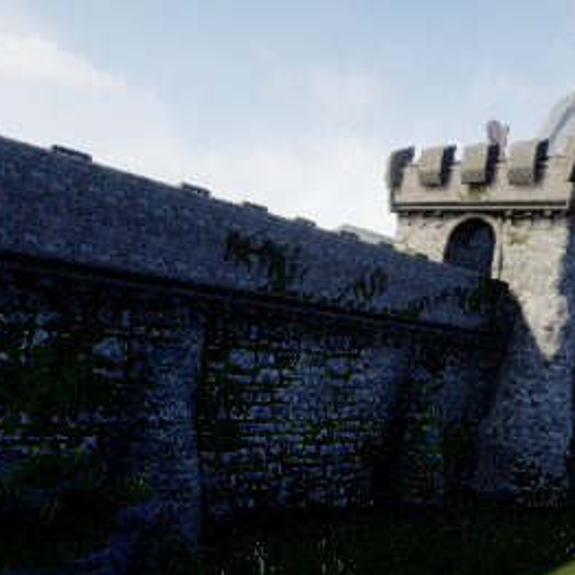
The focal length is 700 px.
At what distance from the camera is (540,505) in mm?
31710

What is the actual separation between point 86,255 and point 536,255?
2338 centimetres

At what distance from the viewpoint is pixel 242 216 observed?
21.7 m

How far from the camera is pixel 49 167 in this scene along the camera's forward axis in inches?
675

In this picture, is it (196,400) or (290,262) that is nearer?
(196,400)

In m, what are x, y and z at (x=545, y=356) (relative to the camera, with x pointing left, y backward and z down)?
(-11.99, -32.52, 3.33)

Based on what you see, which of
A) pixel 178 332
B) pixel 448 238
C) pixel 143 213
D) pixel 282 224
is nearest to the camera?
pixel 143 213

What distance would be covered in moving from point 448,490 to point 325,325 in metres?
13.0

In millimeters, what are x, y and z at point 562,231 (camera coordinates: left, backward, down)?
(-12896, -33278, -2480)

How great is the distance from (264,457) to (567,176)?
1957 centimetres

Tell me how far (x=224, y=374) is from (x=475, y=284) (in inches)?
585

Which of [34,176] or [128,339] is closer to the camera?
[34,176]

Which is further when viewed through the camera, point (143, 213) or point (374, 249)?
point (374, 249)

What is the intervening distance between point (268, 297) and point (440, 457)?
37.9ft

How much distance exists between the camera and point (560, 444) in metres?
32.1

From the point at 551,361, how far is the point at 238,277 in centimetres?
1785

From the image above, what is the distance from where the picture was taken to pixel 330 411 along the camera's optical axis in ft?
86.2

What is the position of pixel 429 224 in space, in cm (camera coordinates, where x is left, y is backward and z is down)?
(-764, -3835, -321)

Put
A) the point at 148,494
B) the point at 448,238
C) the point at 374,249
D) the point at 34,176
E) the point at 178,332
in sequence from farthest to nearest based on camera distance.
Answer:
the point at 448,238
the point at 374,249
the point at 178,332
the point at 34,176
the point at 148,494

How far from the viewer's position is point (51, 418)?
1804 centimetres

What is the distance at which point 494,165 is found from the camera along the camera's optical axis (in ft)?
117

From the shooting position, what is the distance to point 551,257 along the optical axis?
33448 millimetres

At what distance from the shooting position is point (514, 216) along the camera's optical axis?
35048mm
